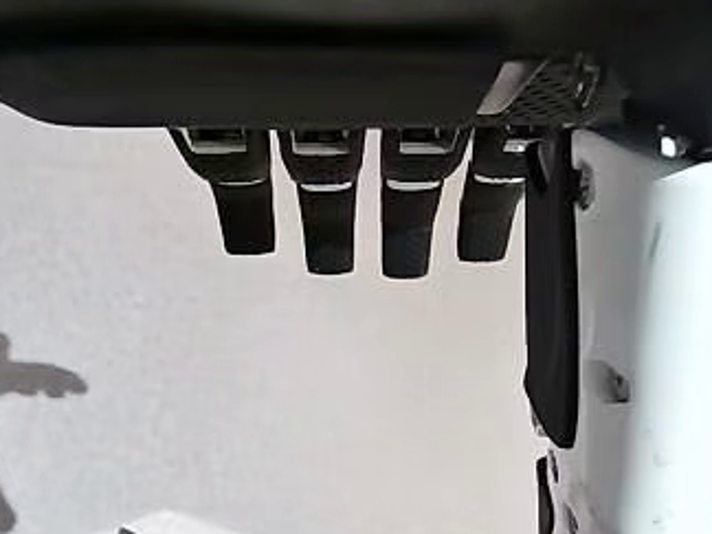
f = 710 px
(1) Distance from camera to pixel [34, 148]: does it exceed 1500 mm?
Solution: no
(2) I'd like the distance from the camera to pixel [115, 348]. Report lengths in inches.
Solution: about 25.0 in
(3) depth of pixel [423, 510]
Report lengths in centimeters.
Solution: about 78.8 cm
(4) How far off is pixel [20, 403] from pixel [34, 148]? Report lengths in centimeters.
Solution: about 22.6 cm
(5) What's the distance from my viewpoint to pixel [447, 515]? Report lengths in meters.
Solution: about 0.809 m
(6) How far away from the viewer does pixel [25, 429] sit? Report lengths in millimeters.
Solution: about 570 mm
